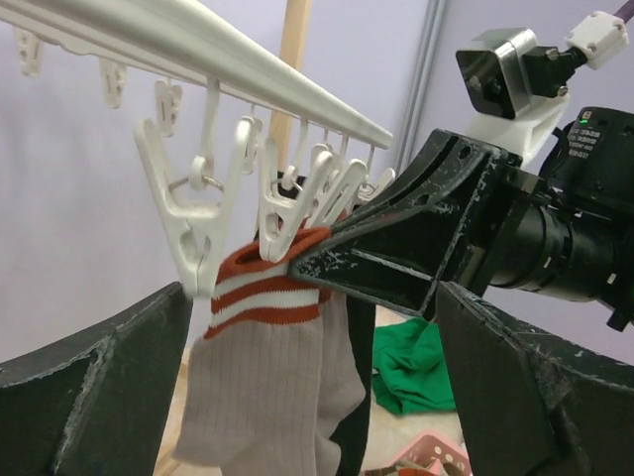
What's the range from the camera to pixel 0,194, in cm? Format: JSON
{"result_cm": 50.2}
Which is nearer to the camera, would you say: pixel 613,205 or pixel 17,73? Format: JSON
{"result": "pixel 613,205"}
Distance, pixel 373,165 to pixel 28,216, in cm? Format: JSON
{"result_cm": 67.9}
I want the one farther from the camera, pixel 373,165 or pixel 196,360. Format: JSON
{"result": "pixel 373,165"}
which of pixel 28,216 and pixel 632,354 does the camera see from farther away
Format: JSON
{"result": "pixel 632,354"}
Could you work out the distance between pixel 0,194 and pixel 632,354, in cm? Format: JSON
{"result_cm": 100.1}
